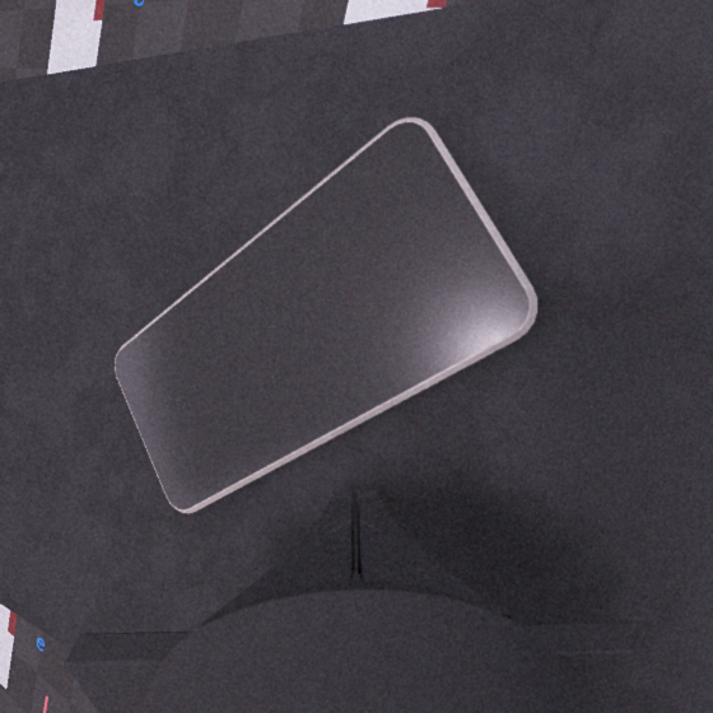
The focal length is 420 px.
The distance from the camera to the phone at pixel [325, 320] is 0.132 meters.
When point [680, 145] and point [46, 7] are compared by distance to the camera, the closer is point [680, 145].
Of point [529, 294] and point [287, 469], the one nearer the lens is point [529, 294].
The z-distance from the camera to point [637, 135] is 0.105 meters.
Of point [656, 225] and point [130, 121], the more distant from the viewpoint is point [130, 121].
